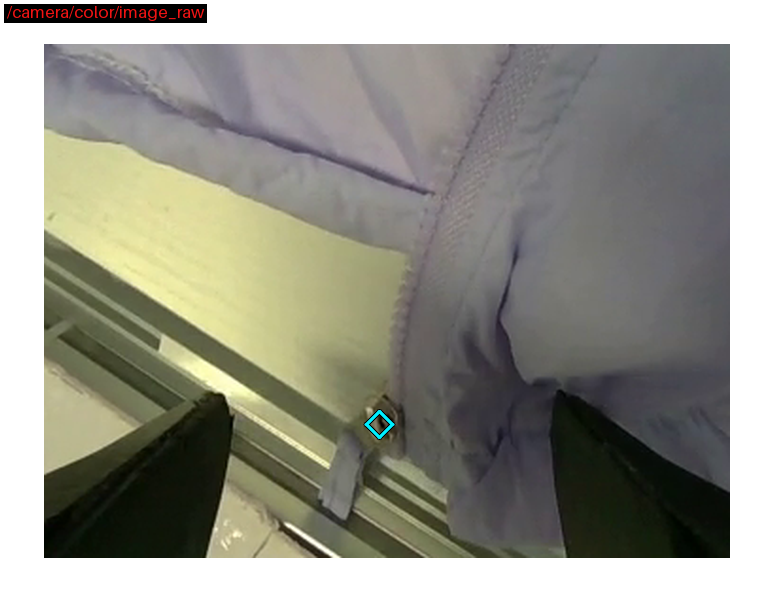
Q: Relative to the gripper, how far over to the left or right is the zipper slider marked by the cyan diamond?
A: 4 millimetres to the left
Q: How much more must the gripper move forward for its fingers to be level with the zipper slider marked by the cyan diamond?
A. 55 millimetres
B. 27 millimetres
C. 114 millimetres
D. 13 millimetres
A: D.
